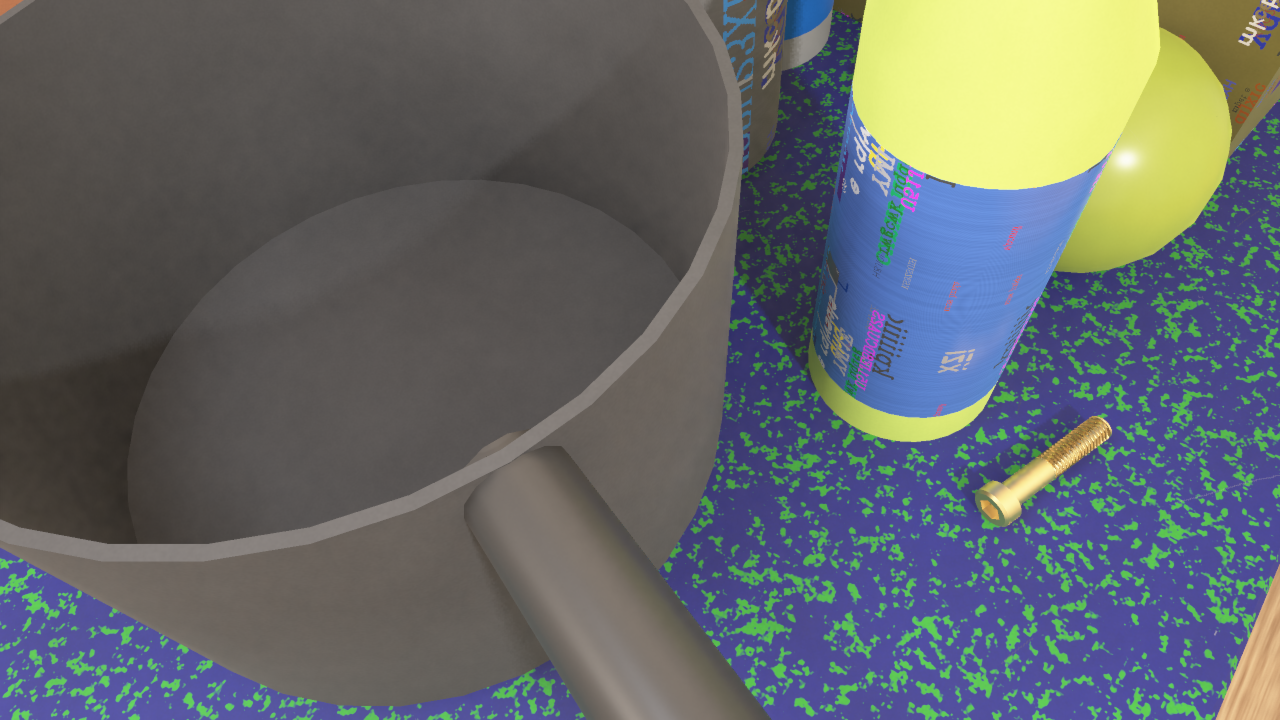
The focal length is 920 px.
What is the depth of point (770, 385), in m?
0.296
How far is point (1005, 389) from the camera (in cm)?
29.0
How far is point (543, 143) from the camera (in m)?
0.323
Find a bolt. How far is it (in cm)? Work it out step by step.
Location: (1039, 472)
Endpoints: (983, 514), (1106, 422)
Size in the image = sqrt((1106 - 983)^2 + (514 - 422)^2) = 154 px
True size ≈ 4.6 cm
Distance from the camera = focal length * true size / size in the image = 920 * 4.6 / 154 = 27.5 cm
